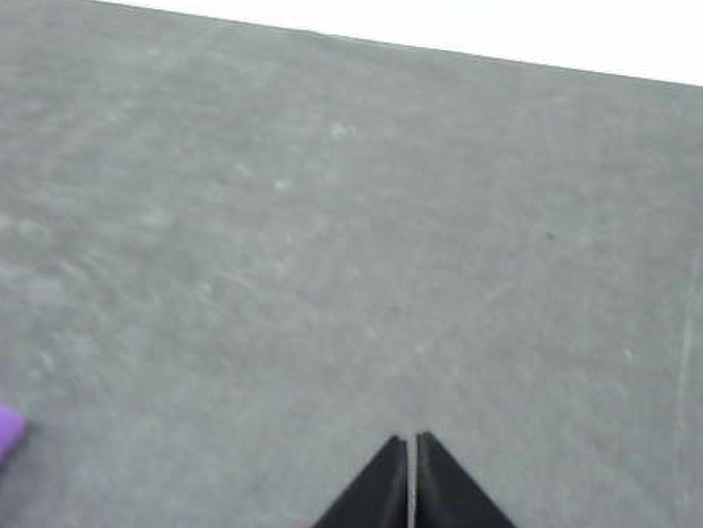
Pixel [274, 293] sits 0.402 metres from the camera.
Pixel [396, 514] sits 0.094 metres from the camera.
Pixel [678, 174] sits 0.521 metres from the camera.
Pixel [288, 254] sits 0.431 metres from the camera.
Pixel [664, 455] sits 0.319 metres from the camera.
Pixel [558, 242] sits 0.449 metres from the camera.
